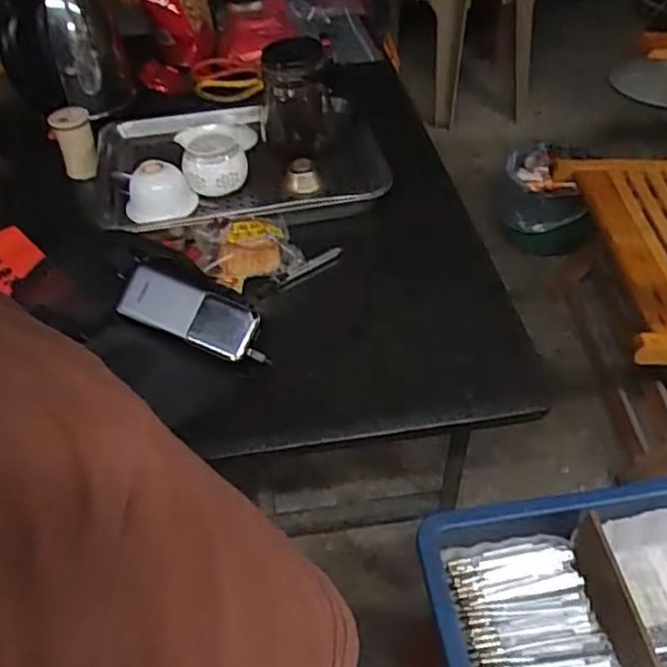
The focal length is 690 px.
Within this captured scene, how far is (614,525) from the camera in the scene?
1.747ft

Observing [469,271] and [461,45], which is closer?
[469,271]

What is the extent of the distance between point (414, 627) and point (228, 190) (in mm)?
633

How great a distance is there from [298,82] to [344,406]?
0.369m

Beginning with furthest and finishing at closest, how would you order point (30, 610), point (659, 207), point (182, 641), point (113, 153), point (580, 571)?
point (659, 207), point (113, 153), point (580, 571), point (182, 641), point (30, 610)

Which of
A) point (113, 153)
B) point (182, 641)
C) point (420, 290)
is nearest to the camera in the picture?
point (182, 641)

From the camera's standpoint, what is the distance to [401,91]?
3.186ft

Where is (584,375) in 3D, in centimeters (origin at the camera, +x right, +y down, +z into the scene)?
(48.8, 8.2, 133.8)

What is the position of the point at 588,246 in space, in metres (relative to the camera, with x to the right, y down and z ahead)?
(0.510, -0.173, 1.376)

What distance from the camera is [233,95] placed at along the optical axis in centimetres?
97.5

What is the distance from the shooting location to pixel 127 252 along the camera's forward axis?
2.154ft

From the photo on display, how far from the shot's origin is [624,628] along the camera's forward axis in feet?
1.516

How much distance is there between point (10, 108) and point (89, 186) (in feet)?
1.513

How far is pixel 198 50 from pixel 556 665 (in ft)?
3.149

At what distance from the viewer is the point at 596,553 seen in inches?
19.41

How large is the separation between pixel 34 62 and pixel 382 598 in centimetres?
87.1

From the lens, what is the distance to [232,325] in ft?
1.998

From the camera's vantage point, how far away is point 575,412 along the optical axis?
122.5cm

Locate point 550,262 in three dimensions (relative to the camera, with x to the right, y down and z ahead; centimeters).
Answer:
(48.1, -15.8, 152.4)

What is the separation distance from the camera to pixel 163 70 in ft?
3.308

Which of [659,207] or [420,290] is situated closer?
[420,290]

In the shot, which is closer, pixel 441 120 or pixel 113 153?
pixel 113 153

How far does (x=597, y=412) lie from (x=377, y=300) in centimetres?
64.9
